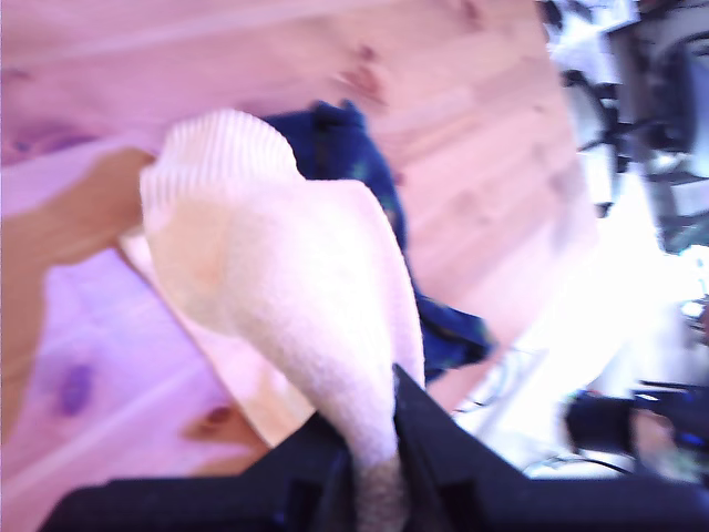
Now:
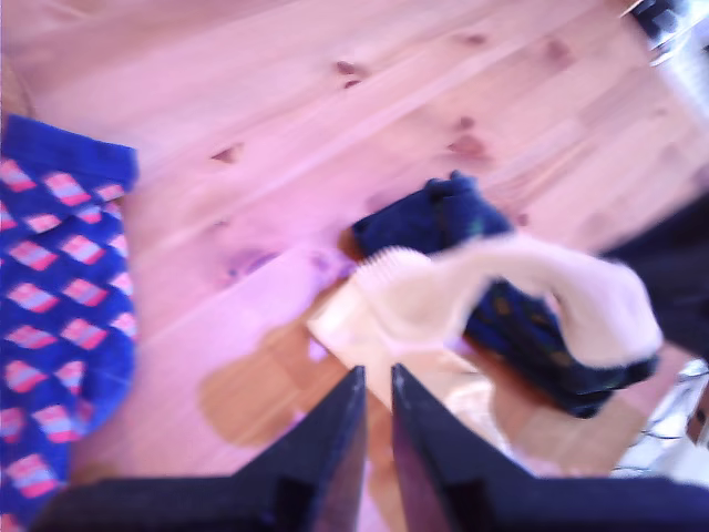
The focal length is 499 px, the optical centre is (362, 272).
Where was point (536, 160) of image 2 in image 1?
[427, 120]
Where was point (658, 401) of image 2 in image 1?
[479, 386]
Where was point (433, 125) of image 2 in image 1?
[331, 42]
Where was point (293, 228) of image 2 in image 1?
[126, 110]
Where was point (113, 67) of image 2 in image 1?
out of view
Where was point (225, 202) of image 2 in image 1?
[30, 44]
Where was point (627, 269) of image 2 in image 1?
moved
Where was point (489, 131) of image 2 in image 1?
[388, 71]
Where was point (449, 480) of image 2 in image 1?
on the gripper
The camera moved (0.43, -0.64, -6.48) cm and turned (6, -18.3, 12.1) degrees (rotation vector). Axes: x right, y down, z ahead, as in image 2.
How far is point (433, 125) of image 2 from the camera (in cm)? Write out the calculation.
In image 1: (331, 42)
Lens distortion: small
Corrected for the turn = (331, 42) rotated by (-6, 18.3, -12.1) degrees = (448, 94)
Shift in y = 94 − 125 = -31 px
Pixels from centre = 94 − 272 = -178 px
Depth = (focal length × move down − pixels from centre × move ahead) / shift = (499 × (-0.64) − (-178) × (-6.48)) / (-31) = (-319.36 − 1153.44) / (-31) = -1472.8 / (-31) = 47.5 cm
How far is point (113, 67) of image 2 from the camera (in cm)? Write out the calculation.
In image 1: out of view, so can't triangulate
Estimated depth ≈ 38.5 cm
